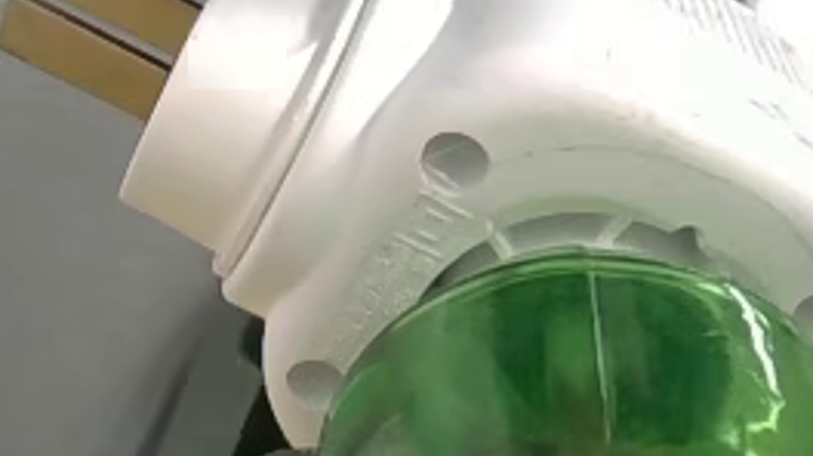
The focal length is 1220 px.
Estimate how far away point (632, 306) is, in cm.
8.7
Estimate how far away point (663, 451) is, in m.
0.08
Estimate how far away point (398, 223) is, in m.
0.10
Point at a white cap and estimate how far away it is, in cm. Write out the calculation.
Pixel: (226, 124)
Endpoints: (177, 68), (304, 129)
Size in the image = √((304 - 177)² + (129 - 68)²) = 141 px
True size ≈ 1.3 cm
Depth = focal length · true size / size in the image = 1220 · 1.3 / 141 = 11.2 cm
